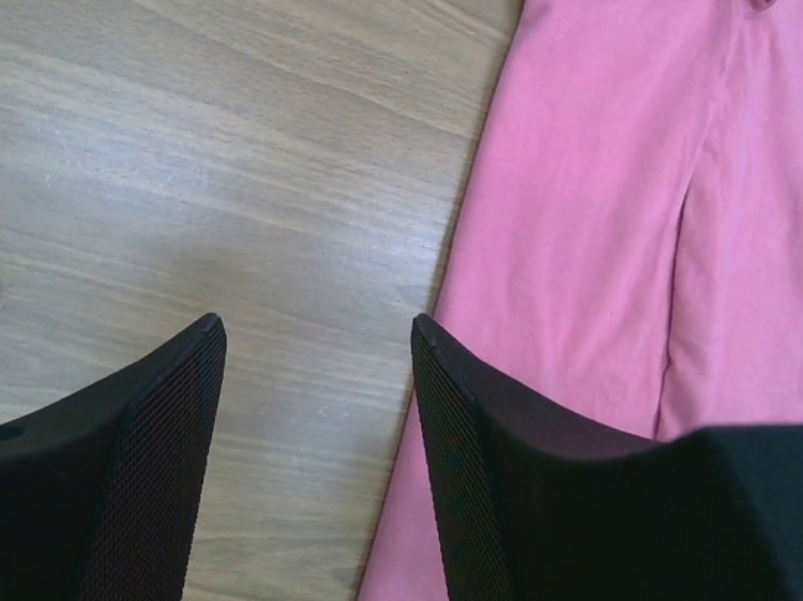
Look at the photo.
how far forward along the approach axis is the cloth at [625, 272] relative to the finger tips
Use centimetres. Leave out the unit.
10.4
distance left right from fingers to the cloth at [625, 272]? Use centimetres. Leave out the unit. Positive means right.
15.7
